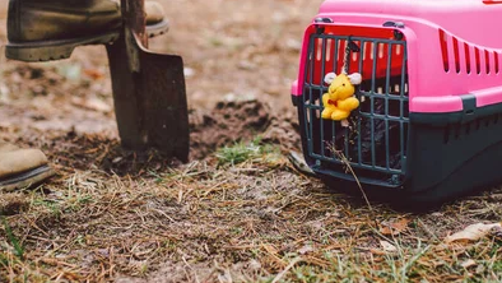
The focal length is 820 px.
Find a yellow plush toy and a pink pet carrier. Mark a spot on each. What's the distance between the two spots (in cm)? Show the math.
Yellow plush toy: at (340, 96), depth ≈ 128.7 cm
Pink pet carrier: at (432, 92), depth ≈ 122.9 cm
Gap in the image plane ≈ 13.1 cm
Depth gap = 128.7 − 122.9 = 5.8 cm
Straight-line distance = √(gap in the image plane² + depth gap²) = √(13.1² + 5.8²) = 14.3 cm
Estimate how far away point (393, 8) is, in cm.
127.2
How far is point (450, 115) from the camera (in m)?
1.223
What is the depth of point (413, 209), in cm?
130.4
